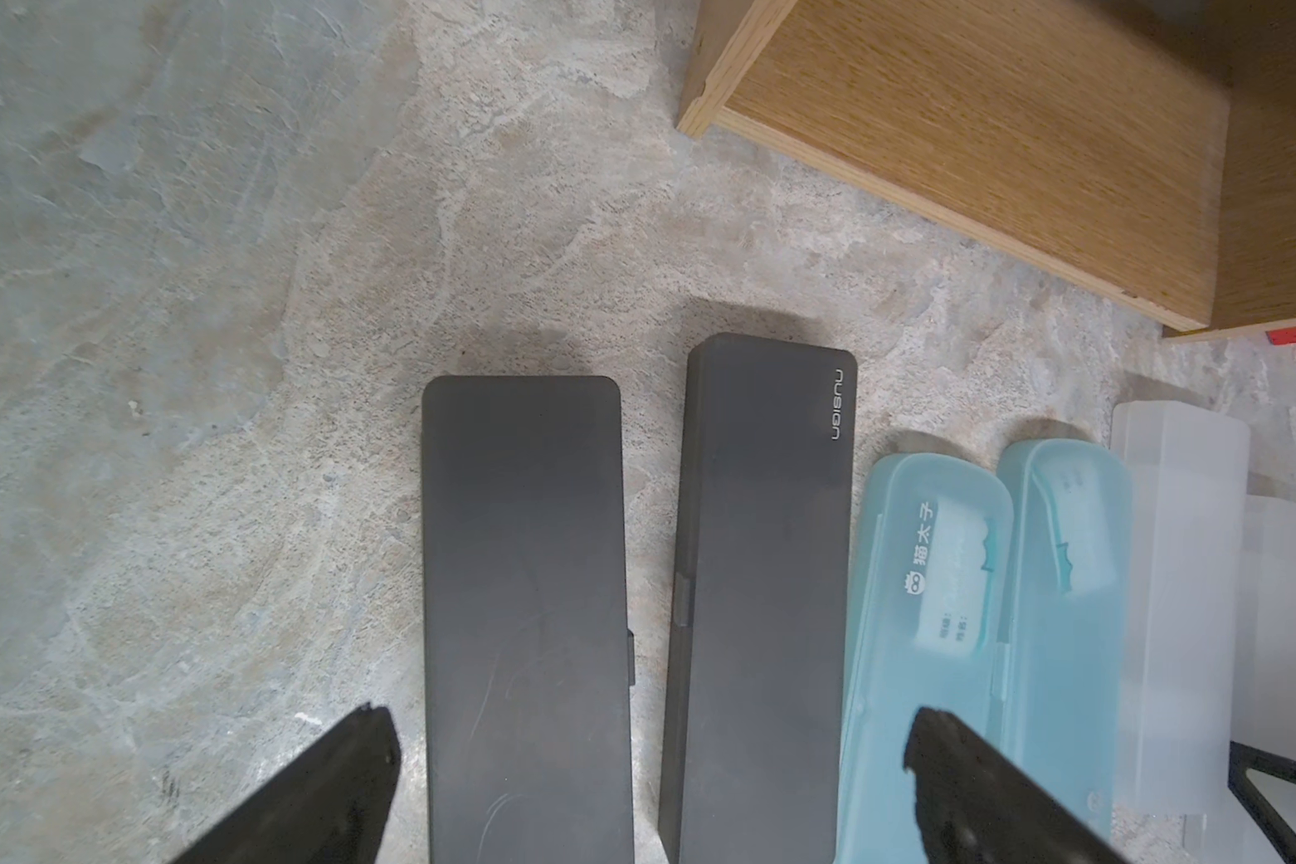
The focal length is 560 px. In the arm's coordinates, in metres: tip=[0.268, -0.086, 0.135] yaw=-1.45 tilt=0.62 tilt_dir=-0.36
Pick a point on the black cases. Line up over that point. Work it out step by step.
Black cases: at (527, 583)
Spot straight below the gripper: (563, 590)
Offset right in the picture: about -0.012 m
Offset up in the picture: about 0.003 m
Picture right, in the arm's axes = (cos(yaw), sin(yaw)) = (cos(-1.45), sin(-1.45)) = (0.121, -0.993)
Picture up, in the arm's axes = (-sin(yaw), cos(yaw)) = (0.993, 0.121)
Move = offset right * picture right + offset up * picture up = -0.012 * (0.121, -0.993) + 0.003 * (0.993, 0.121) = (0.002, 0.012) m
New position = tip + move = (0.268, -0.086) + (0.002, 0.012) = (0.270, -0.074) m
Distance to move = sqrt(0.002^2 + 0.012^2) = 0.012 m
Already lined up (within 0.02 m)? 0.012 < 0.02, so yes
